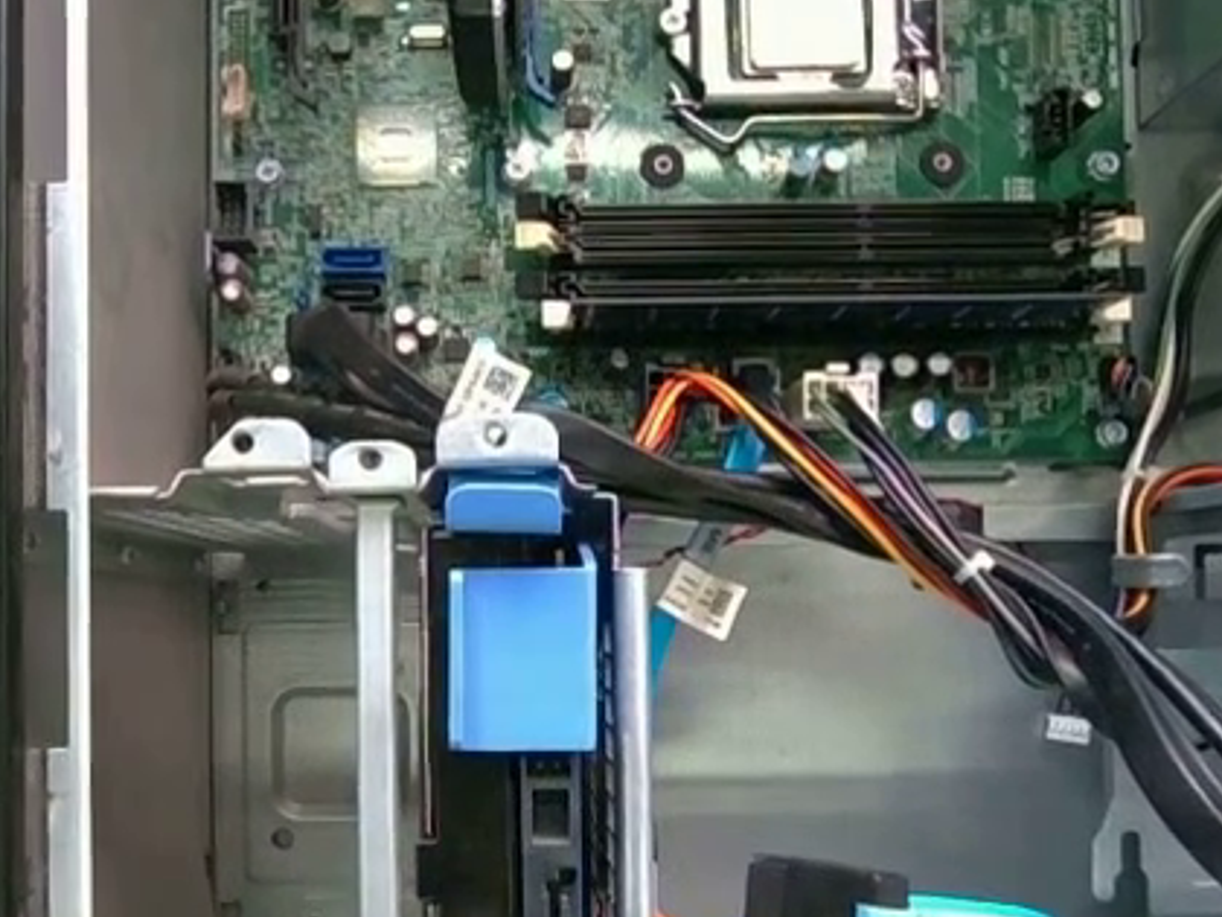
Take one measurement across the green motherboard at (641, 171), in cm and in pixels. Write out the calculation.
Physical span ≈ 24.2 cm
Endpoints: (216, 171), (1124, 171)
Apparent span = 1124 − 216 = 908 px
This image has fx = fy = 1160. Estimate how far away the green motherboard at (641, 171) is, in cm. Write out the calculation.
Depth = focal length × physical span / apparent span = 1160 × 24.2 / 908 = 30.9 cm
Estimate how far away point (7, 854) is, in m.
0.147
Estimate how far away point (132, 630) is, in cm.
24.3
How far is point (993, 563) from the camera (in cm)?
25.1
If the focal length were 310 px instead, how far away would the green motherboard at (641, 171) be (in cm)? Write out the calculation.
Depth = focal length × physical span / apparent span = 310 × 24.2 / 908 = 8.3 cm
